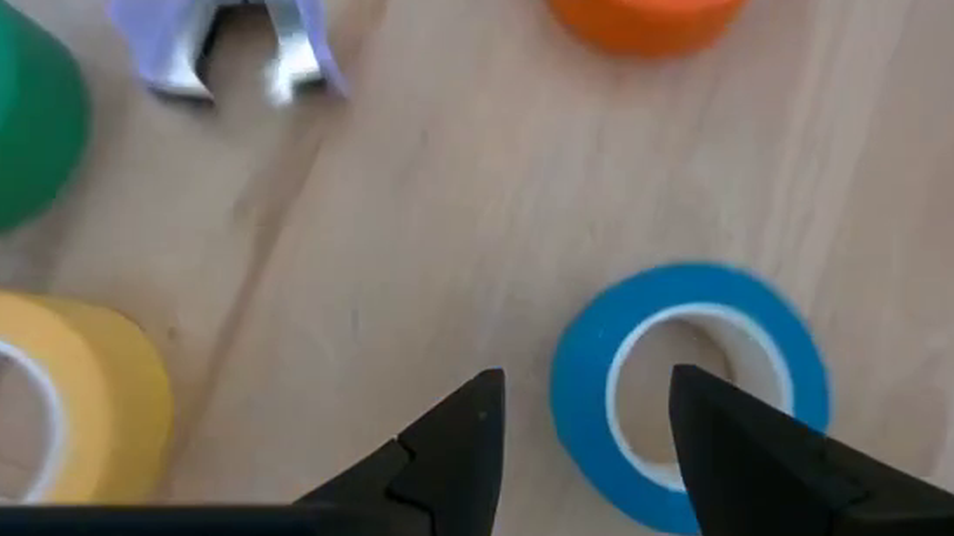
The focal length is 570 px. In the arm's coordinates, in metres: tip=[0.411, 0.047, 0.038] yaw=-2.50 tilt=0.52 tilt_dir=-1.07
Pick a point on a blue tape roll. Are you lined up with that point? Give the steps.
Blue tape roll: pixel (585, 385)
Going straight down, the gripper lands at: (575, 386)
Error right in the picture: about 0.003 m
Error up in the picture: about 0.000 m
Picture right, in the arm's axes = (cos(yaw), sin(yaw)) = (cos(-2.50), sin(-2.50)) = (-0.801, -0.598)
Picture up, in the arm's axes = (-sin(yaw), cos(yaw)) = (0.598, -0.801)
Move = error right * picture right + error up * picture up = 0.003 * (-0.801, -0.598) + 0.000 * (0.598, -0.801) = (-0.002, -0.002) m
Target = tip + move = (0.411, 0.047) + (-0.002, -0.002) = (0.409, 0.045) m
Distance to move = sqrt((-0.002)^2 + (-0.002)^2) = 0.003 m
Lined up (within 0.02 m)? 0.003 < 0.02, so yes
